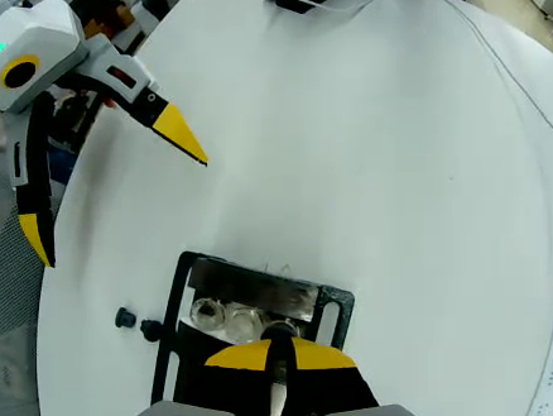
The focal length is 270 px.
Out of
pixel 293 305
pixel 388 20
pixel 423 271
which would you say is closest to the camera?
pixel 293 305

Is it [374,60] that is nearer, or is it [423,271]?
[423,271]

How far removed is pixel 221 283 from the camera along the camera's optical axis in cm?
15.4

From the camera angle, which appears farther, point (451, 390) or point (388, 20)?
point (388, 20)

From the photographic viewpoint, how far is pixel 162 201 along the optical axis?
8.71 inches

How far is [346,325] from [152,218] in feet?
0.595

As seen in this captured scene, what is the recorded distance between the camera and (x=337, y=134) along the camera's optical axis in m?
0.223

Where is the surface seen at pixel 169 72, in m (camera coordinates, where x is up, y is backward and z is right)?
(0.159, -0.269, -0.125)

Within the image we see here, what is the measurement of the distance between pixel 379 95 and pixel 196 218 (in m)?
0.204

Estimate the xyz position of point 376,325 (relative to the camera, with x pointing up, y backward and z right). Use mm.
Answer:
(-87, -177, 75)

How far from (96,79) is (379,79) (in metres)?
0.251

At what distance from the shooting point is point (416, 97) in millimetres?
227

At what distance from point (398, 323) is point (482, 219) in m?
0.121

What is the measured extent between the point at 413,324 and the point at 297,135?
18.2 centimetres

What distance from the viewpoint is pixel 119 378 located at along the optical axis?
7.03 inches

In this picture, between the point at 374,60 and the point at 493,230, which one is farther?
the point at 374,60

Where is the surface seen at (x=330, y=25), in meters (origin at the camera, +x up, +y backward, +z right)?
(0.221, -0.267, 0.065)

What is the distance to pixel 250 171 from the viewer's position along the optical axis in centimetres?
22.1

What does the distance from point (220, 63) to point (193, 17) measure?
5.35 inches

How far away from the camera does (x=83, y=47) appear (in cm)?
12.2

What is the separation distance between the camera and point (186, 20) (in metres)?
0.302

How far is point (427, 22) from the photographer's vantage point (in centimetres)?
26.4

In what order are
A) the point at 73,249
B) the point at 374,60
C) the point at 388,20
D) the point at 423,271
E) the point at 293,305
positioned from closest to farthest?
the point at 293,305
the point at 423,271
the point at 73,249
the point at 374,60
the point at 388,20
